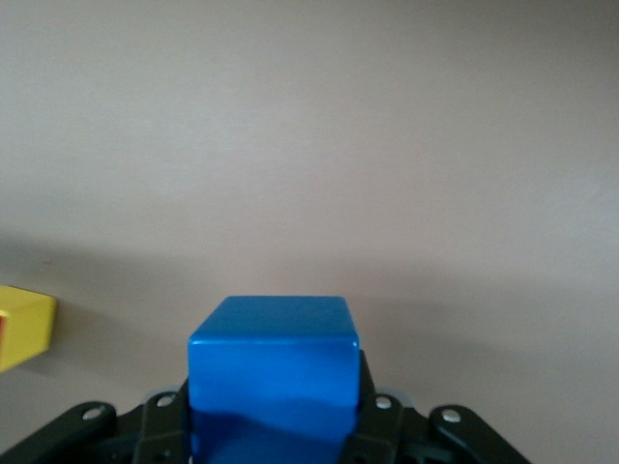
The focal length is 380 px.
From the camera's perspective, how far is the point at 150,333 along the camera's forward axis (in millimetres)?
324

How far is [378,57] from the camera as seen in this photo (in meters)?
0.292

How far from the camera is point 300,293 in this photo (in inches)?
12.27

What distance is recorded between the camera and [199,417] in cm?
10.9

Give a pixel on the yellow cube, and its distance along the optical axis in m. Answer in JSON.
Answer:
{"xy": [24, 327], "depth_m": 0.296}

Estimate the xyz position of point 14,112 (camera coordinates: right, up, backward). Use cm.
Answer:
(-25.4, 10.3, -31.6)

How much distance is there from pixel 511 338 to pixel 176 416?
281mm

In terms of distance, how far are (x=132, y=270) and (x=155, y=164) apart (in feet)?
0.303

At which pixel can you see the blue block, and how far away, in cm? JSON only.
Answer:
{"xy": [274, 372], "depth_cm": 10.7}

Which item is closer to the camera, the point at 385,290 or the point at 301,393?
the point at 301,393

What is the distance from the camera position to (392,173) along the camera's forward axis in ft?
0.979

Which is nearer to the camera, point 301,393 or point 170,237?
point 301,393

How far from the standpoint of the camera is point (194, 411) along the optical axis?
4.31 inches

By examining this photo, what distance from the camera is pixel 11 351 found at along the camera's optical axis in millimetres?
287

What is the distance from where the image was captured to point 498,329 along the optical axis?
0.302 meters

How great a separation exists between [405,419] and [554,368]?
0.261 meters

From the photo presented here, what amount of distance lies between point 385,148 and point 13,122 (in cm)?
31.6

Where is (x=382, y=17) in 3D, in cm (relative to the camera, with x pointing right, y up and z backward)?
(5.5, 16.8, -29.0)

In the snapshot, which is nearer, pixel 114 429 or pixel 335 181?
pixel 114 429
